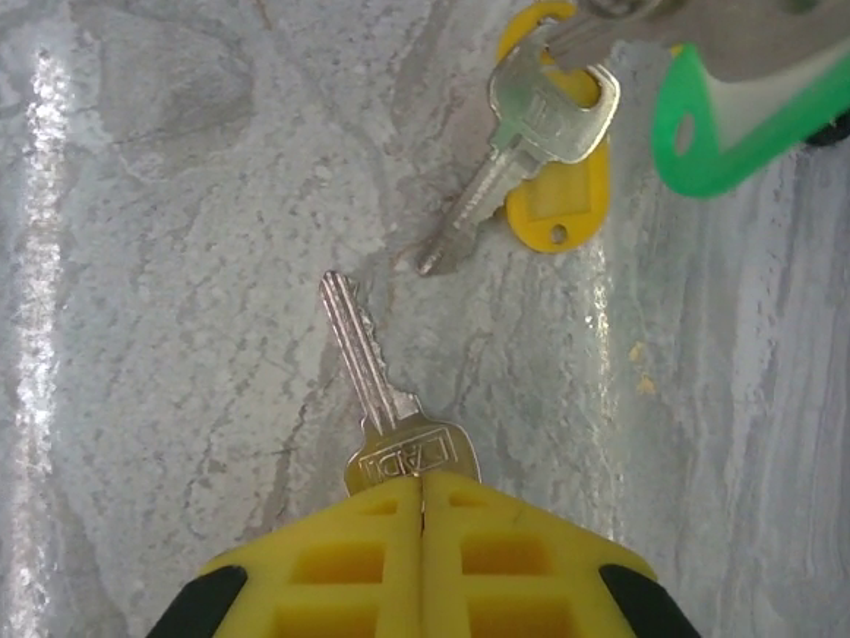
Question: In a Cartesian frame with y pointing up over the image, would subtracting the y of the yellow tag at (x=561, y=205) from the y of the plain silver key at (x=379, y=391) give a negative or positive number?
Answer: Negative.

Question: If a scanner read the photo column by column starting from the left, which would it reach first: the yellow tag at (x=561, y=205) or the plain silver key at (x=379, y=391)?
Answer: The plain silver key.

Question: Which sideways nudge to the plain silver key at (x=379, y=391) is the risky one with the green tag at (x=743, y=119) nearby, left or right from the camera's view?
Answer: Right.

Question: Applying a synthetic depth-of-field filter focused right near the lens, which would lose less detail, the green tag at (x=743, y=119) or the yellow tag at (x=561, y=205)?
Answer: The green tag.

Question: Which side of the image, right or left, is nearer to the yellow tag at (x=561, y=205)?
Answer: Right.

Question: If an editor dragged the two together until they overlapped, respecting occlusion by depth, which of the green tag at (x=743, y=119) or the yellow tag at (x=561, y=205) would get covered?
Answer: The yellow tag.

